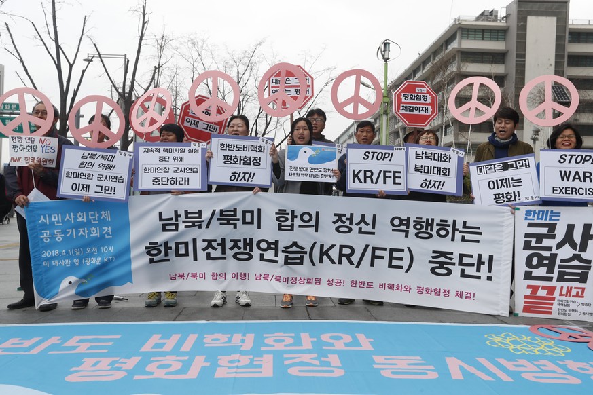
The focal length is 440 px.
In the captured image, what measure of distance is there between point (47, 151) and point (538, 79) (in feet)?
16.5

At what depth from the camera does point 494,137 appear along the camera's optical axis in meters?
4.69

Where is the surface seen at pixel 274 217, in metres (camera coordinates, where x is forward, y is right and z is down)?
(4.55, -0.23, 0.21)

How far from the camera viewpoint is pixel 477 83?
4656 mm

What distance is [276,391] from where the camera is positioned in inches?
101

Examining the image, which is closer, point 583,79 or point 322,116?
point 322,116

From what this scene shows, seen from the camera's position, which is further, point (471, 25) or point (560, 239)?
point (471, 25)

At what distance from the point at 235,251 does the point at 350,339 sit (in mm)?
1601

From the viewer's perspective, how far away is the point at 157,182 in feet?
14.8

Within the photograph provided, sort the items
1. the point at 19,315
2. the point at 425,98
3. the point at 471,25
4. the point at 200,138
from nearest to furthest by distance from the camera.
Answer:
the point at 19,315, the point at 425,98, the point at 200,138, the point at 471,25

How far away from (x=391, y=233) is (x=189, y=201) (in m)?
2.11

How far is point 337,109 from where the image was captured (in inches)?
181

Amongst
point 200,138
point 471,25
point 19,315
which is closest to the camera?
point 19,315

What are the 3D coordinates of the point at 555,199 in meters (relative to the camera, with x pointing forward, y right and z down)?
(4.30, 2.53, 0.02)

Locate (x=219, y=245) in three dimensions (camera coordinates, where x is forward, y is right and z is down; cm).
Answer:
(455, -80, 50)

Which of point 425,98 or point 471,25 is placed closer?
point 425,98

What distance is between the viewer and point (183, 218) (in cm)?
454

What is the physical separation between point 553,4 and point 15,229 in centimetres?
4925

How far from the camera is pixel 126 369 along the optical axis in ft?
9.37

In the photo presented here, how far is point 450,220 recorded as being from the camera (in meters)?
4.49

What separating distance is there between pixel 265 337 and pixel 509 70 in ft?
158

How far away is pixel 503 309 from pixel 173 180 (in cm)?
357

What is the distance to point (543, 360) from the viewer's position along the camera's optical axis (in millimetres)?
3184
